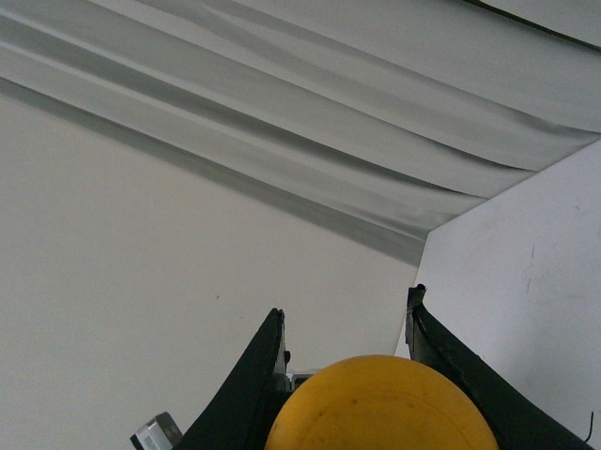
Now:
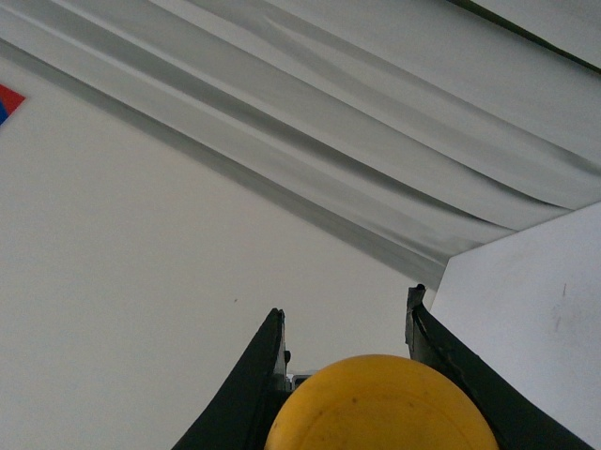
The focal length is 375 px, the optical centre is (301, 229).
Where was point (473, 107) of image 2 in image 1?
[422, 76]
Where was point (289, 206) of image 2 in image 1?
[263, 197]
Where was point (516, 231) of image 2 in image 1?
[487, 198]
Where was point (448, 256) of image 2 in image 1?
[426, 231]
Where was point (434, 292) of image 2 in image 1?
[415, 267]
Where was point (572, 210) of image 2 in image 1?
[536, 172]
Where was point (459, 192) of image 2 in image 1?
[425, 165]
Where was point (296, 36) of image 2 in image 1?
[236, 21]
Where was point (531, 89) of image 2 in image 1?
[473, 52]
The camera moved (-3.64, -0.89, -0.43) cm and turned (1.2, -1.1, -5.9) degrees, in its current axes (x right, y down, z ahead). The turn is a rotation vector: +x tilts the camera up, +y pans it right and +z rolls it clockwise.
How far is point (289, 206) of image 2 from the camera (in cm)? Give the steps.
In image 1: (263, 197)
Lens distortion: small
Corrected for the turn = (263, 197) rotated by (-1.2, 1.1, 5.9) degrees = (273, 202)
Disparity in x = 273 - 289 = -16 px
Pixels from centre = 273 - 301 = -28 px
Depth = (focal length * move right - pixels from centre * move ahead) / disparity = (375 * (-3.64) - (-28) * (-0.43)) / (-16) = (-1365 - 12.04) / (-16) = -1377.04 / (-16) = 86.1 cm
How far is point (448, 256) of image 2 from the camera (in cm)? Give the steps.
In image 1: (426, 231)
Lens distortion: small
Corrected for the turn = (426, 231) rotated by (-1.2, 1.1, 5.9) degrees = (433, 252)
Disparity in x = 433 - 448 = -15 px
Pixels from centre = 433 - 301 = 132 px
Depth = (focal length * move right - pixels from centre * move ahead) / disparity = (375 * (-3.64) - 132 * (-0.43)) / (-15) = (-1365 - (-56.76)) / (-15) = -1308.24 / (-15) = 87.2 cm
